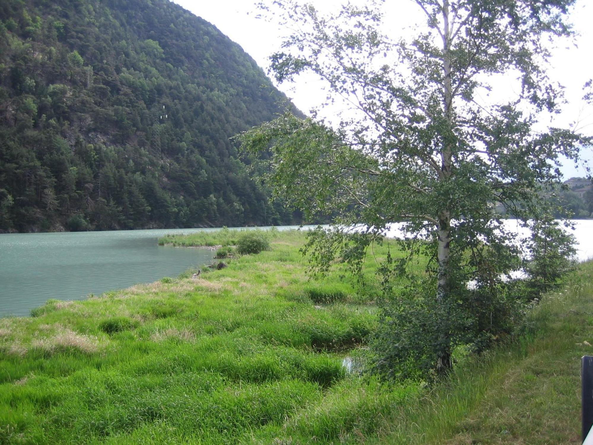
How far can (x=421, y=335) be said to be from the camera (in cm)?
652

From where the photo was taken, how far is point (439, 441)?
443 cm

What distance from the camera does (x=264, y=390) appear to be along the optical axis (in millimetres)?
7555

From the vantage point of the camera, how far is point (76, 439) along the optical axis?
20.5ft

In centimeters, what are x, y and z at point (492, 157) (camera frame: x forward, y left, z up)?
(705, -317, 106)

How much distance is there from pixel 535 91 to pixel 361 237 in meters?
3.89

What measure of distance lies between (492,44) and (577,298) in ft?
16.7

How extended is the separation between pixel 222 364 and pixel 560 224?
668cm

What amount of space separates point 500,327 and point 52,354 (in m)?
8.85

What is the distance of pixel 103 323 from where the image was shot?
11688 millimetres

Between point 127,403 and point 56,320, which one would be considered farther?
point 56,320

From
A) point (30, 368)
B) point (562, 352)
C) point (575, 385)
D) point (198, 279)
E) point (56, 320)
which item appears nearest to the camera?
point (575, 385)

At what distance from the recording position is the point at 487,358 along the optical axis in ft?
21.7

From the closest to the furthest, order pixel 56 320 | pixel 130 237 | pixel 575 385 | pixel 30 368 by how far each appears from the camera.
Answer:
pixel 575 385
pixel 30 368
pixel 56 320
pixel 130 237

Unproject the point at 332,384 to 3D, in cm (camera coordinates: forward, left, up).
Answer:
(834, -69, -309)

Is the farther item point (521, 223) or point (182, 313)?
point (182, 313)

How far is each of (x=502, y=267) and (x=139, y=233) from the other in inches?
3057

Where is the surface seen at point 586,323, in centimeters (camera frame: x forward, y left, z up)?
(681, -452, -157)

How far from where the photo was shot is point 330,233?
8859mm

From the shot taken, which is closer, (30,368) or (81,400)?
(81,400)

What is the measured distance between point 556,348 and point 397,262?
3.04 meters

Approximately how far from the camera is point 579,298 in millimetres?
8414

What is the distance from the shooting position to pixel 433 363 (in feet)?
21.9
